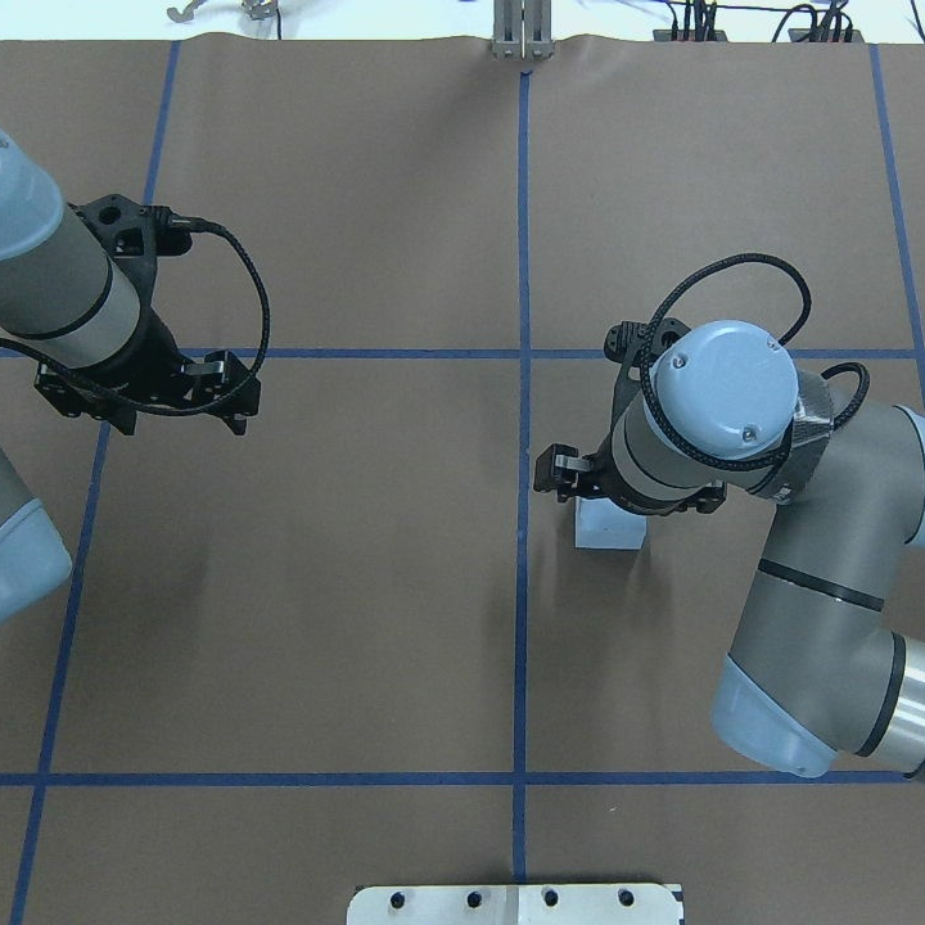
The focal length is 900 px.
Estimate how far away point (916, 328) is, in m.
0.92
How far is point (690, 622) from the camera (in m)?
0.81
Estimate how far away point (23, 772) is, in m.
0.76
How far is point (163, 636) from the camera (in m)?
0.80
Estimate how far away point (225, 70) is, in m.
1.01
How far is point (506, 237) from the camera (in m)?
0.95
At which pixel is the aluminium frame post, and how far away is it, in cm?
(522, 30), 99.1 cm
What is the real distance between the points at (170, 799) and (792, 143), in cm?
89.4
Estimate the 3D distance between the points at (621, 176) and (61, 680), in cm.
73.7
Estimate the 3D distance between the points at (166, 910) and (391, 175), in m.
0.73
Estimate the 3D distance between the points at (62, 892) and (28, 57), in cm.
88.7
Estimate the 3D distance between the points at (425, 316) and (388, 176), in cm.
18.0
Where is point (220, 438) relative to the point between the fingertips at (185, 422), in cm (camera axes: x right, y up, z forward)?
-1.4, -1.1, 11.9
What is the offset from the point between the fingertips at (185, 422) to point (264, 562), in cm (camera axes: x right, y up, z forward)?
4.0, -12.5, 8.0
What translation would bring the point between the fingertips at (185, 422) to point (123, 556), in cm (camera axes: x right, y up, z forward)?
-8.9, -12.0, 8.2
